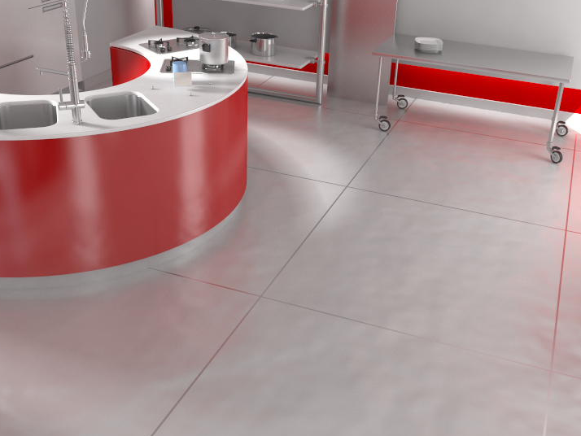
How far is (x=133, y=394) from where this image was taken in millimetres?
3196

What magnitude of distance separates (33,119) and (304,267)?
5.56ft

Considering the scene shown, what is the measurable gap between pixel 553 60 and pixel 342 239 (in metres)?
2.66

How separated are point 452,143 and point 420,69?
47.1 inches

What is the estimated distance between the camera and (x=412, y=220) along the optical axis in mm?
4695

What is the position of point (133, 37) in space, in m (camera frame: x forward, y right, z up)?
(5.12, -1.12, 1.28)

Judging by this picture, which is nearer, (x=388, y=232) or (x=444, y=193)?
(x=388, y=232)

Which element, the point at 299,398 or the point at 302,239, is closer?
the point at 299,398

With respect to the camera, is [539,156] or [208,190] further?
[539,156]

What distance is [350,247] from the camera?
14.3ft

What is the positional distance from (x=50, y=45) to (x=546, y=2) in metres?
4.21

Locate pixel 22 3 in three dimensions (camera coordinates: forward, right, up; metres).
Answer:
(5.80, -2.15, 1.72)

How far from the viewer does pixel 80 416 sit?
10.1 ft

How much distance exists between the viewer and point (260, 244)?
4.36m

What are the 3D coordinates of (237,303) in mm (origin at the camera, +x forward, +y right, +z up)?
(3825, -279, -445)

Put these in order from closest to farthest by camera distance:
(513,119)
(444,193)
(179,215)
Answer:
(179,215) → (444,193) → (513,119)

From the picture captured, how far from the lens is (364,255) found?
4.30 meters

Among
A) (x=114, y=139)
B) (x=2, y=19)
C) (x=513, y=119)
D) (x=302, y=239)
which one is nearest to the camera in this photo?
(x=114, y=139)

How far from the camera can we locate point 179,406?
10.3ft

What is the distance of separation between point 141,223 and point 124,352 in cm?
75

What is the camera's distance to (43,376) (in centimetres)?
329

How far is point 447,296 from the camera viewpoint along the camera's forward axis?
3935mm

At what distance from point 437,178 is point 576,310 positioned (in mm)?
1697
